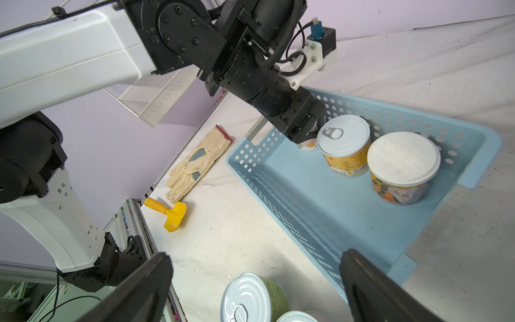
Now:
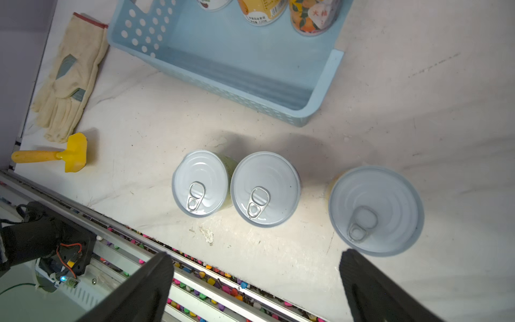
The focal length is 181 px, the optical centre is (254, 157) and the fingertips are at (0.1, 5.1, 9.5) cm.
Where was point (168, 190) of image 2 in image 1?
[219, 288]
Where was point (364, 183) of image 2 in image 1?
out of view
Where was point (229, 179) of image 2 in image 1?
[273, 321]
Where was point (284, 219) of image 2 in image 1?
out of view
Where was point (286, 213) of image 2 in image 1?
out of view
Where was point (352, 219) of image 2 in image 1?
out of view
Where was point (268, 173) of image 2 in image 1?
out of view
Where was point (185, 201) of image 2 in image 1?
[227, 320]
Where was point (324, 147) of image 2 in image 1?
out of view
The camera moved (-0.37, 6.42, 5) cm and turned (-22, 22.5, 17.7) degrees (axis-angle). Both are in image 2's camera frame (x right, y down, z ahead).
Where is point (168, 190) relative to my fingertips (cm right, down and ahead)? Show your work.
Same point in image 1: (219, 288)
Lens distortion: small, but non-square pixels can throw off triangulation
Depth: about 29.7 cm
Right of the camera: about -14.1 cm
Down from the camera: about 5.1 cm
Offset = (right, down, depth) - fingertips = (-14.1, 5.1, 29.7) - (0.1, 5.1, 9.5) = (-14.2, 0.0, 20.2) cm
If I closed now, would that point be between the fingertips? no
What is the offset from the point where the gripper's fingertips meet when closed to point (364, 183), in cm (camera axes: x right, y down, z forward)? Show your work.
Same point in image 1: out of view, so can't triangulate
Depth: about 16.7 cm
Right of the camera = (x - centre x) * depth / focal length = (364 - 254) * 16.7 / 181 = 10.1 cm
Down from the camera = (y - centre y) * depth / focal length = (183 - 157) * 16.7 / 181 = 2.4 cm
Offset = (right, down, depth) - fingertips = (10.1, 2.4, 16.7) - (0.1, 5.1, 9.5) = (10.0, -2.7, 7.2) cm
If I closed now, would that point be between the fingertips? no
